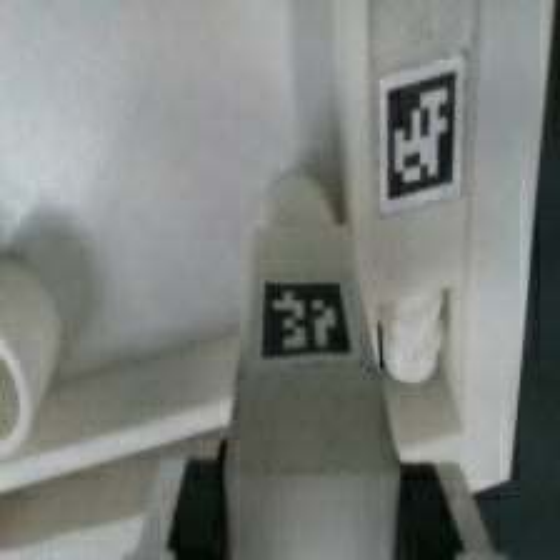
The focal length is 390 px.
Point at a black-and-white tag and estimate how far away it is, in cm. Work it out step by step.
Position in the image: (421, 108)
Endpoints: (378, 135), (461, 135)
Apparent size = 461 - 378 = 83 px
Physical size ~ 2.5 cm
Depth = focal length * physical size / apparent size = 390 * 2.5 / 83 = 11.7 cm
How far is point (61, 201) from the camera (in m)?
0.149
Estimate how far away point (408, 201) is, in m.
0.126
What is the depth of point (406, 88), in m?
0.116
